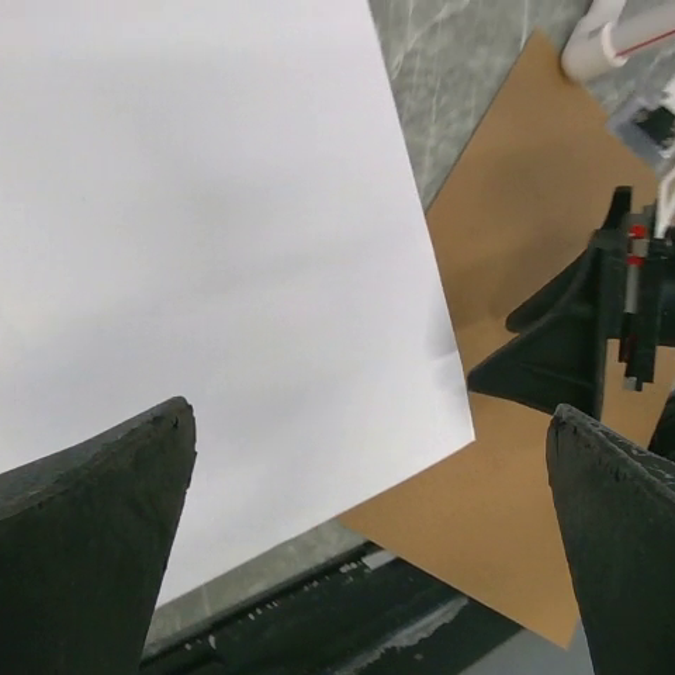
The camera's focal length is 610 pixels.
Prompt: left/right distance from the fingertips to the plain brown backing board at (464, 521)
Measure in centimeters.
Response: It's 5.6 cm right.

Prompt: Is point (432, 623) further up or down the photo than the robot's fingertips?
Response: In the photo, point (432, 623) appears further down.

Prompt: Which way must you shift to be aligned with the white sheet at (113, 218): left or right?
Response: Left.

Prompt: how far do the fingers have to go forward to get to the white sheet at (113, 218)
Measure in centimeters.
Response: Around 17.1 cm to go.

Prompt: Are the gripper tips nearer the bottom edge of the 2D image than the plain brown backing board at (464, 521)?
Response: No.

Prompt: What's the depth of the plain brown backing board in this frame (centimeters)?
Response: Around 44.3 cm.

